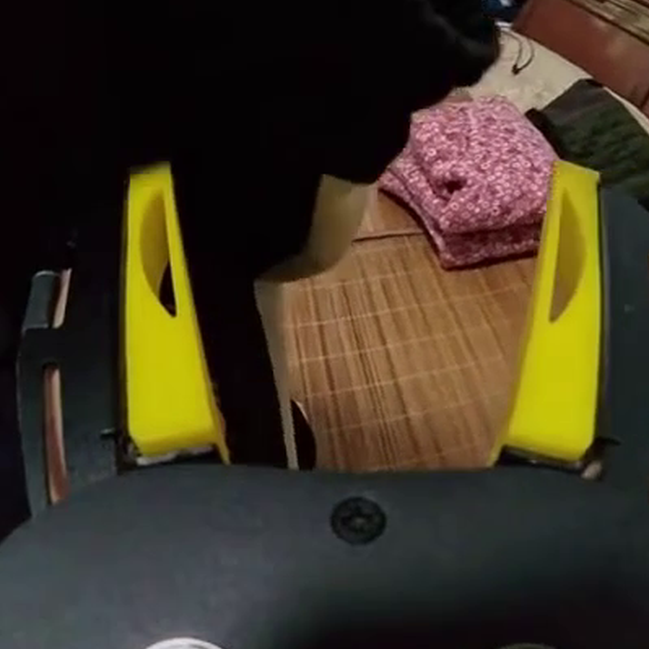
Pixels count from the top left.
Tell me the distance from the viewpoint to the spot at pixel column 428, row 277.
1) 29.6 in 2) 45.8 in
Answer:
1
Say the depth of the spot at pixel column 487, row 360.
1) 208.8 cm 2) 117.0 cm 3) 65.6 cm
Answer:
3
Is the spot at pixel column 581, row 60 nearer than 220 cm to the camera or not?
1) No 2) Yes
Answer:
2
